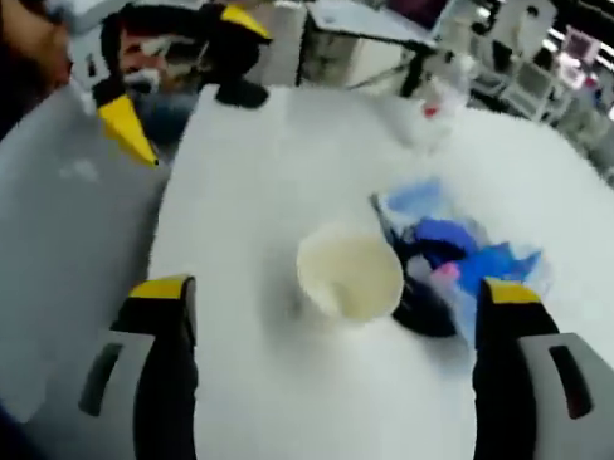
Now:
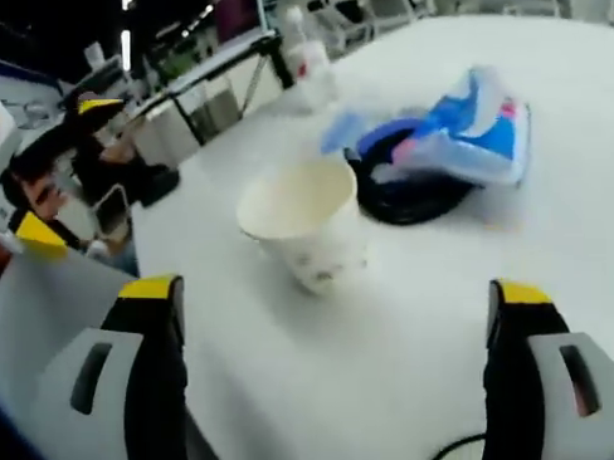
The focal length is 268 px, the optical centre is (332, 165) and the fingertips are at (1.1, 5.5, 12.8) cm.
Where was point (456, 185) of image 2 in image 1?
[449, 326]
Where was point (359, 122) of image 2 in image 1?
[435, 199]
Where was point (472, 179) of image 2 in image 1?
[461, 333]
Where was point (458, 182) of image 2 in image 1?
[451, 327]
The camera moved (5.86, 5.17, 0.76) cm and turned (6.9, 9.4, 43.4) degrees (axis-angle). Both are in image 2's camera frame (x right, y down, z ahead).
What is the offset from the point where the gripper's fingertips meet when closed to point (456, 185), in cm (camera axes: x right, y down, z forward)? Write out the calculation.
Same point in image 1: (449, 326)
Lens distortion: too large to triangulate
Depth by eye ≈ 19.3 cm
Right of the camera ≈ 9.6 cm
Down from the camera ≈ 1.6 cm
From the fingertips = (right, down, depth) - fingertips = (9.6, 1.6, 19.3) - (1.1, 5.5, 12.8) = (8.5, -3.9, 6.5) cm
Would closing now pinch that exact spot? no
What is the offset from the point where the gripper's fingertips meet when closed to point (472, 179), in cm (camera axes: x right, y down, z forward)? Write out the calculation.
Same point in image 1: (461, 333)
Lens distortion: too large to triangulate
Depth by eye ≈ 16.3 cm
Right of the camera ≈ 9.4 cm
Down from the camera ≈ 0.9 cm
From the fingertips = (right, down, depth) - fingertips = (9.4, 0.9, 16.3) - (1.1, 5.5, 12.8) = (8.3, -4.6, 3.5) cm
Would closing now pinch that exact spot? no
